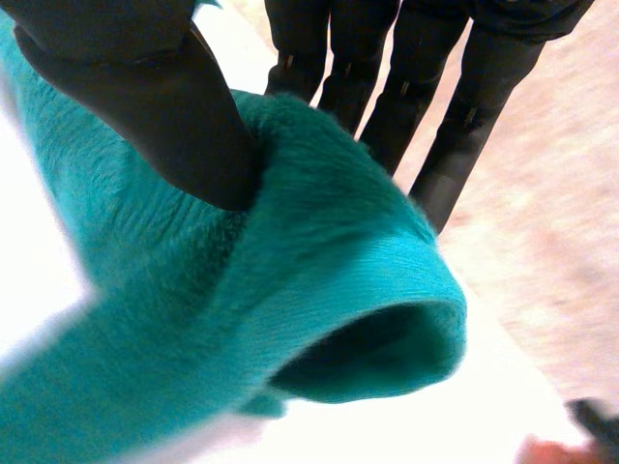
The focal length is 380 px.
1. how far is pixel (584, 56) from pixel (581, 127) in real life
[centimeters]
10.3
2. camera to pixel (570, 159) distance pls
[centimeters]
58.1
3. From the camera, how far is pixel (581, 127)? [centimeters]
57.1
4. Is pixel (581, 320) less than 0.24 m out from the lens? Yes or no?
No.
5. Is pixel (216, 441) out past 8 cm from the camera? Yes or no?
Yes.
